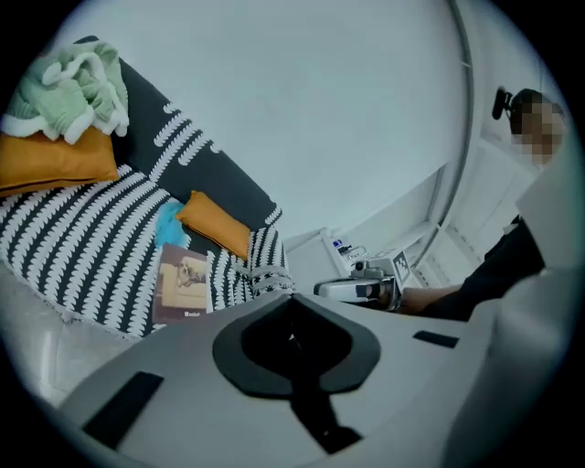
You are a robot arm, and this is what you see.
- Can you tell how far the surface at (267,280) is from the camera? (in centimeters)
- Somewhere near 60.1 centimeters.
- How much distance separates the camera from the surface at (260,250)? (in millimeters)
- I'd say 721 millimeters.
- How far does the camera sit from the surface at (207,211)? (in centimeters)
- About 55.4 centimeters from the camera.
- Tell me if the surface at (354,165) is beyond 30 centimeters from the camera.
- Yes
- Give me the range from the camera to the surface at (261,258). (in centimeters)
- It's roughly 68.7 centimeters from the lens.
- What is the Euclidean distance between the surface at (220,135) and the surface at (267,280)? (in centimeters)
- The distance is about 69.3 centimeters.
